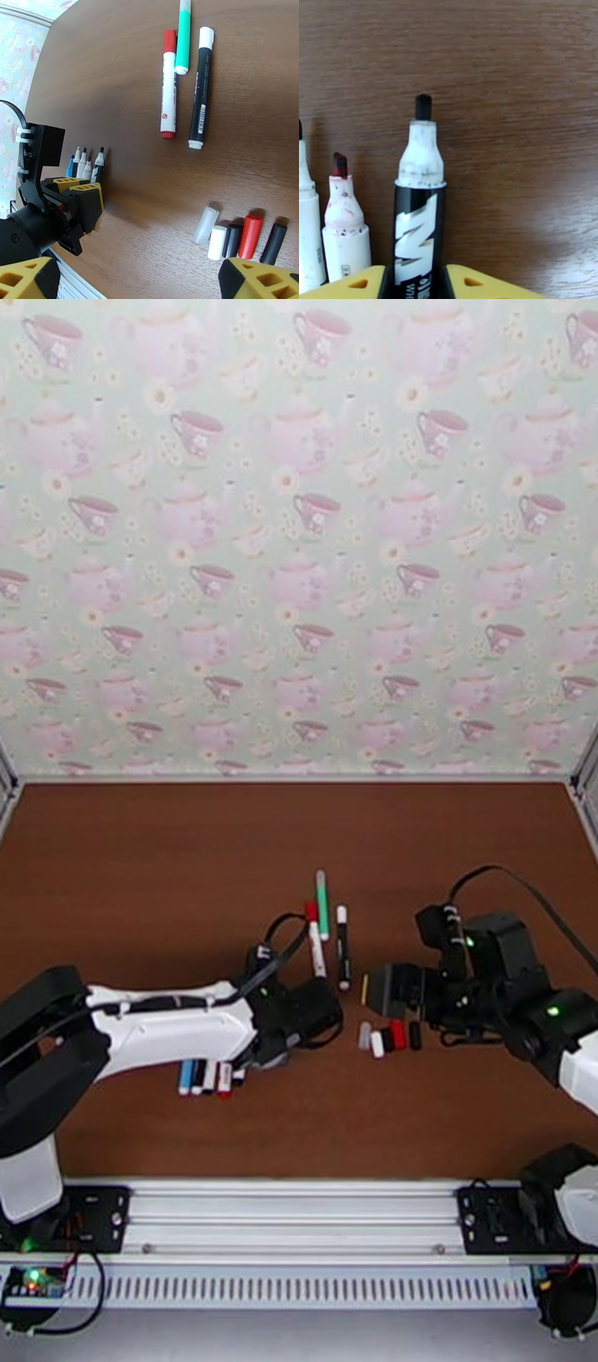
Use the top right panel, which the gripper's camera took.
What is the lateral distance, with direction, from the gripper tips to the black-and-white marker near [420, 182]?
Close to 0.2 cm to the left.

By how much should the gripper move forward to bring its tips level with the black-and-white marker near [420, 182]?
0.7 cm along the approach axis.

Gripper-frame vertical error to the black-and-white marker near [420, 182]?
That's 3.3 cm up, gripper frame.

